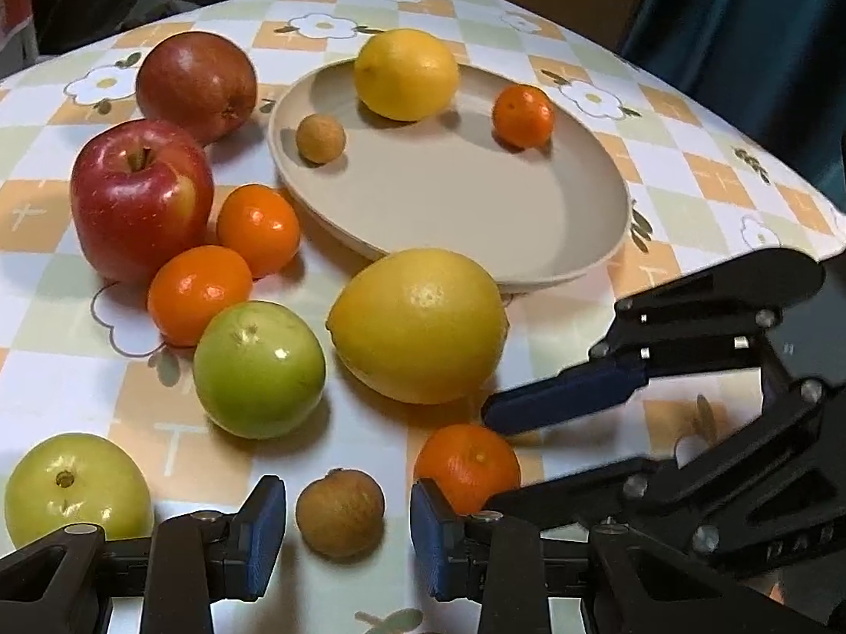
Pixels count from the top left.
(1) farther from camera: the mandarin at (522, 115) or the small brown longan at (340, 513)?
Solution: The mandarin.
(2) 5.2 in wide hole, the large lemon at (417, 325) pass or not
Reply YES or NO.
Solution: YES.
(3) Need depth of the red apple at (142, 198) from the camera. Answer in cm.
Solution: 19.7 cm.
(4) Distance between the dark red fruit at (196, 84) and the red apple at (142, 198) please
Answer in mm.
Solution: 95 mm.
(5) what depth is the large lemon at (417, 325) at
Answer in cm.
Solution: 18.3 cm.
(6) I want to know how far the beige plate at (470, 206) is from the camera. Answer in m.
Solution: 0.287 m.
